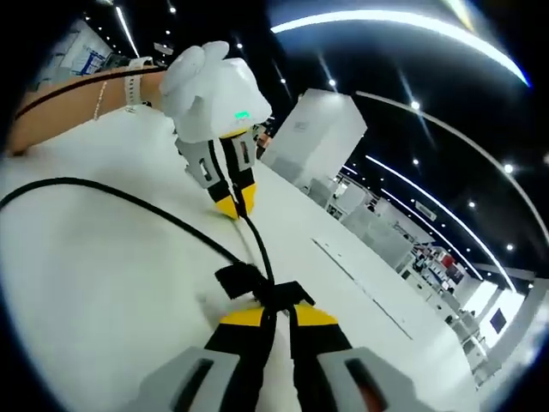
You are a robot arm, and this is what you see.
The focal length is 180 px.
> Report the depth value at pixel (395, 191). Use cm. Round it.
It's 490 cm away.
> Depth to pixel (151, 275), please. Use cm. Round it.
It's 10 cm away.
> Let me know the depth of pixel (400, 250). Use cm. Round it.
That's 79 cm.
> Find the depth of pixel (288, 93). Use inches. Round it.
Close to 163 in.
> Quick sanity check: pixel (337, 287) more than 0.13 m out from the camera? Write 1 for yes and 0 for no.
1
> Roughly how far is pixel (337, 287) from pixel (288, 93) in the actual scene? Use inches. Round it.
I get 208 in.
